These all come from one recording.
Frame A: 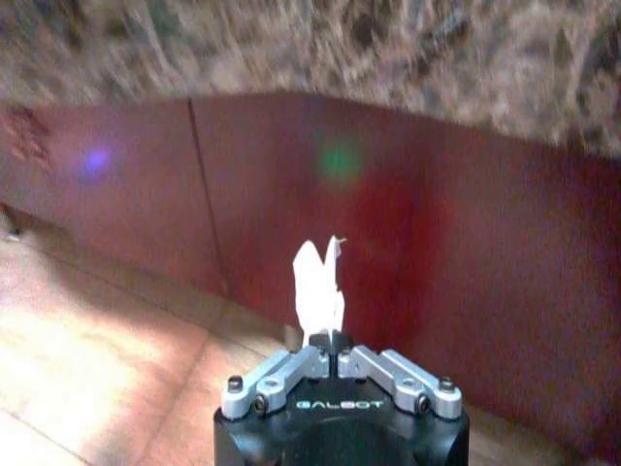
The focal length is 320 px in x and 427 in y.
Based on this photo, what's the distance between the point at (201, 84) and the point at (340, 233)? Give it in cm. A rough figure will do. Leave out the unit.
25
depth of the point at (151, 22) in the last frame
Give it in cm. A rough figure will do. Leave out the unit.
26
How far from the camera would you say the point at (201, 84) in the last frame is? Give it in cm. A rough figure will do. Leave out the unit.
30
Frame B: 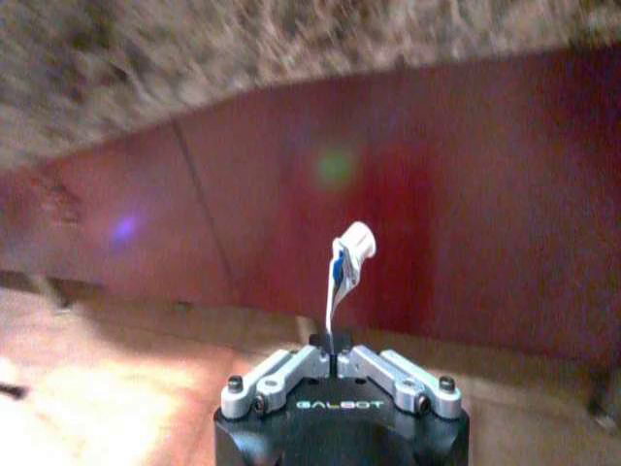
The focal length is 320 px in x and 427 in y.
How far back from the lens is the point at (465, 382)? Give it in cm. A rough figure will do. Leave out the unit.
72
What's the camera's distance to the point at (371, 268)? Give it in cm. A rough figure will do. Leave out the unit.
54
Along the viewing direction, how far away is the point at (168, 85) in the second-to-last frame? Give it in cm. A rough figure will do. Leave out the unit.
30
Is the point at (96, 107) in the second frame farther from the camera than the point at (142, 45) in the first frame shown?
Yep.
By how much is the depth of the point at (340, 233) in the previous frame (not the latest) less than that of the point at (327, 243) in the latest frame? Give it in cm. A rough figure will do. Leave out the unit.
8
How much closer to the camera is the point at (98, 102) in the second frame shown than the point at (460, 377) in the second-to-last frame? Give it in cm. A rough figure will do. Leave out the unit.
17
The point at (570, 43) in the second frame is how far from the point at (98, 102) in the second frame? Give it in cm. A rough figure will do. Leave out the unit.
49
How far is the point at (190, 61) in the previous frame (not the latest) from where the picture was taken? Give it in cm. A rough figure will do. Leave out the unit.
28
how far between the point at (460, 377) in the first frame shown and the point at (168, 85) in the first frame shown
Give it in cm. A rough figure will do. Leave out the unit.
54
